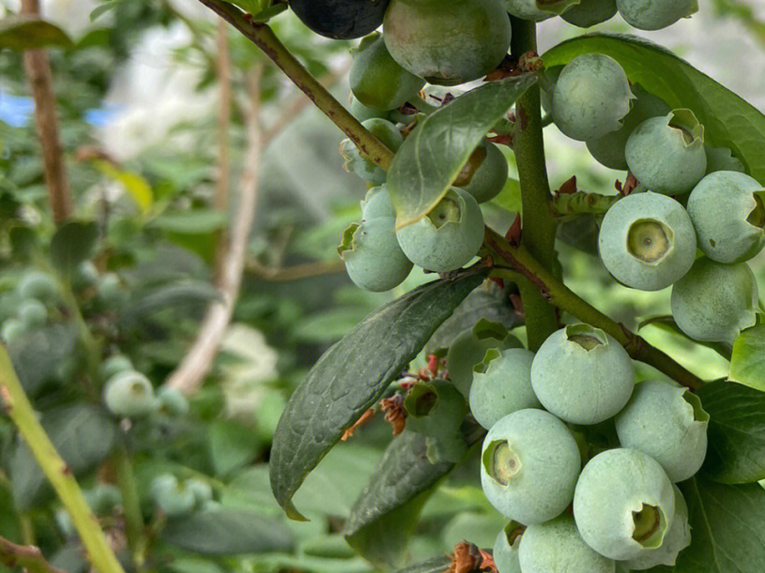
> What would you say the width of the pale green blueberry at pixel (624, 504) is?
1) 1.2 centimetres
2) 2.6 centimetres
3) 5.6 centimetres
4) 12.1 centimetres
1) 1.2 centimetres
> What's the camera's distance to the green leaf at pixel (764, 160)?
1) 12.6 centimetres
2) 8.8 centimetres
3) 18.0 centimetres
3) 18.0 centimetres
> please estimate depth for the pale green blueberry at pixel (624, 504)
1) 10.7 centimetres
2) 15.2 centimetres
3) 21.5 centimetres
2) 15.2 centimetres
